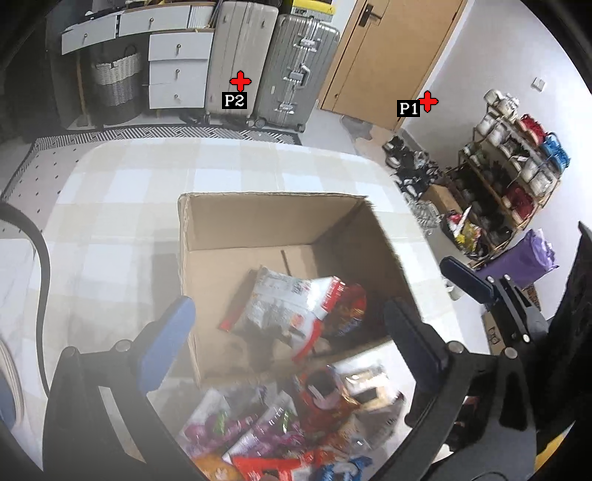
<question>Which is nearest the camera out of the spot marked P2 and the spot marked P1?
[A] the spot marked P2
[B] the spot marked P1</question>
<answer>A</answer>
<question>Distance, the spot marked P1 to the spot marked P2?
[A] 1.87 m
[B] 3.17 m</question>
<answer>A</answer>
